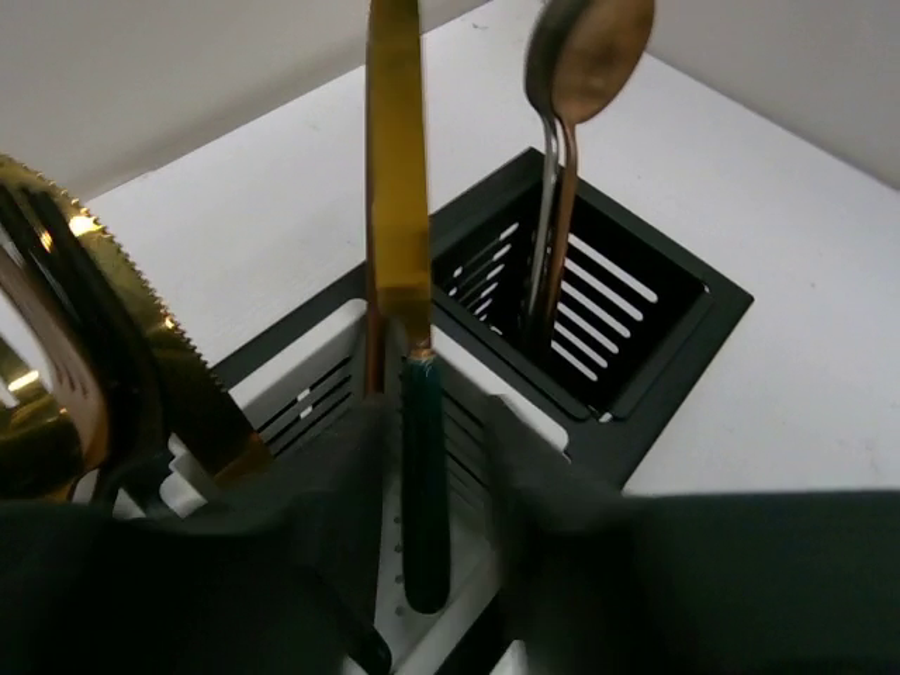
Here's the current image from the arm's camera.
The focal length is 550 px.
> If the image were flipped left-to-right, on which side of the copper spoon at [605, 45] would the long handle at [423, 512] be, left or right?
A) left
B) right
B
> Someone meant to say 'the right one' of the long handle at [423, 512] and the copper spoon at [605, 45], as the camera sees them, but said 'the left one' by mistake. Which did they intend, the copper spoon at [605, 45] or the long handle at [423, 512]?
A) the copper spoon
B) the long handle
A
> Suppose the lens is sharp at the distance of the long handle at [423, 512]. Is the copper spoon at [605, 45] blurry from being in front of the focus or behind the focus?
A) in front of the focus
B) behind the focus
B
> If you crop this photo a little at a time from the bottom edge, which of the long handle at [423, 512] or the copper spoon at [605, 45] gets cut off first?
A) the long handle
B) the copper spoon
A
